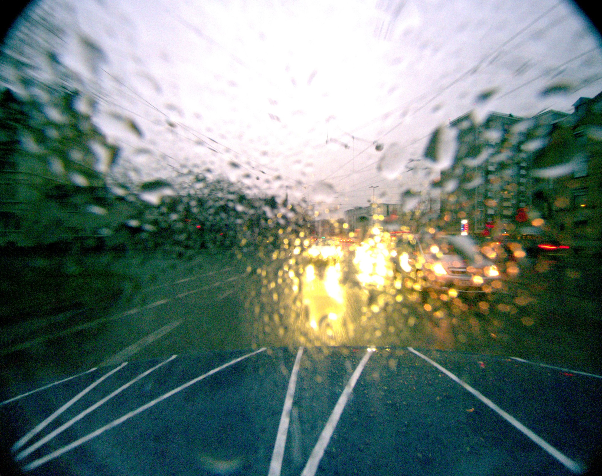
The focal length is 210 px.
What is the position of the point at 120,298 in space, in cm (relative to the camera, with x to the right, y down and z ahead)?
(-523, 167, 609)

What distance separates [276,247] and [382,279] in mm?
26307

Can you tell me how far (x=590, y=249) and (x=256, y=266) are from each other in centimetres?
3578

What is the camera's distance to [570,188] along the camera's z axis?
2457 centimetres

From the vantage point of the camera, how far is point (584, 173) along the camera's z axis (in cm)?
2362

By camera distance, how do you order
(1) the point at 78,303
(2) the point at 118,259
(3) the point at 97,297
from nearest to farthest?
(1) the point at 78,303, (3) the point at 97,297, (2) the point at 118,259

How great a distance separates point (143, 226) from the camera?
89.8ft

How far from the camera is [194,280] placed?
8.26 metres

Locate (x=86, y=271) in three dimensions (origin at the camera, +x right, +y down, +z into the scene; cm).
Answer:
(-961, 139, 940)

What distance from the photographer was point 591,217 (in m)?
23.0

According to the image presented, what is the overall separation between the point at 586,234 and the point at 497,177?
193 feet

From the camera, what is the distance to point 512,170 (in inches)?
2731

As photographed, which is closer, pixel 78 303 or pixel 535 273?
pixel 78 303

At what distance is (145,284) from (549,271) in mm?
18276

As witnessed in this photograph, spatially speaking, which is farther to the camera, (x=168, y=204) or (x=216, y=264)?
(x=168, y=204)

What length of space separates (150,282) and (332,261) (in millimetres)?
9387

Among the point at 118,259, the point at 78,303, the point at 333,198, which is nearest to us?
the point at 78,303

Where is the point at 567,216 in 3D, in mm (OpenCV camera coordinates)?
(31072, -2766, 24798)

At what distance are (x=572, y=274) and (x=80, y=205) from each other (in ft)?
145

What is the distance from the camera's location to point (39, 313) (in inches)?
174

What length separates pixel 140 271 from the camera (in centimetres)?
1032

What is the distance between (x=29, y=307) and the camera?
468 centimetres

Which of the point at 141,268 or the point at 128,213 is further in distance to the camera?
the point at 128,213
